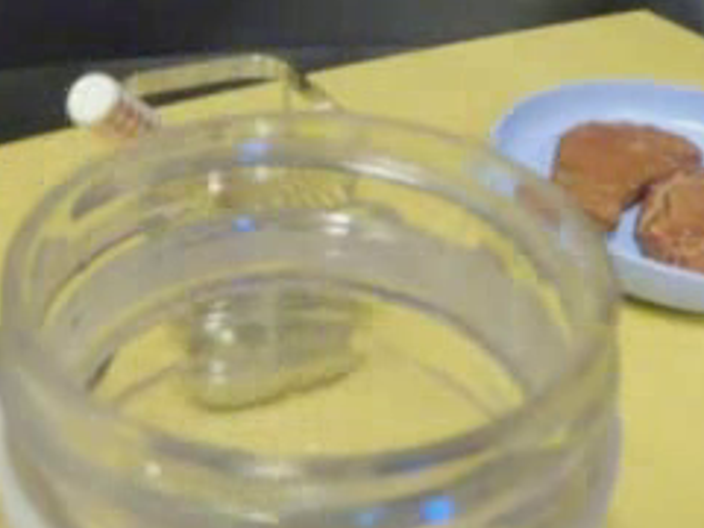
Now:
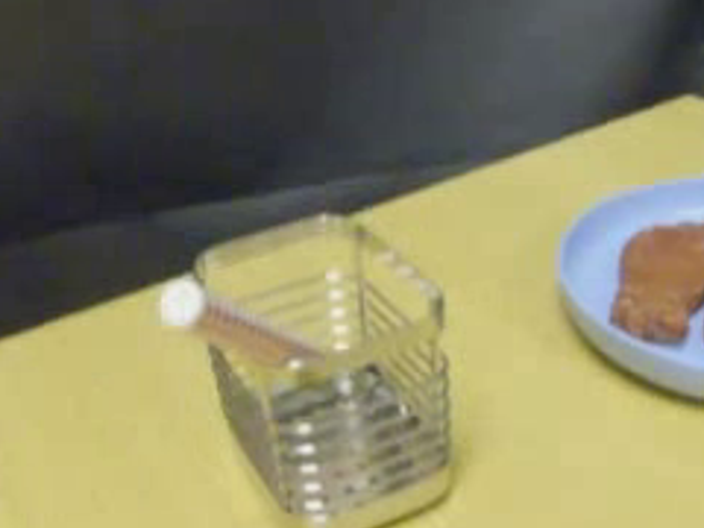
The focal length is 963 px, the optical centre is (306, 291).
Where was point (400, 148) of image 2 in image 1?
[340, 27]
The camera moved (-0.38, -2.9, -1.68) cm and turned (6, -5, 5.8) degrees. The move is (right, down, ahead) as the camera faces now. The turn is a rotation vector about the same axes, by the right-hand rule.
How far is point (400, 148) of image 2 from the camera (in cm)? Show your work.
In image 1: (340, 27)
Lens distortion: too large to triangulate
Estimated depth: about 73.1 cm
